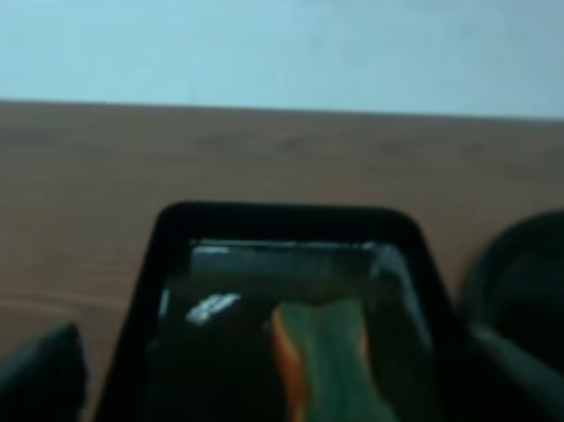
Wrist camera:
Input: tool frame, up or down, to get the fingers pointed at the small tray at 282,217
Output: down
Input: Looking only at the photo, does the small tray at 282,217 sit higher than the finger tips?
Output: yes
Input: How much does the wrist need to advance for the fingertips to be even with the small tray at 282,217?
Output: 0.24 m
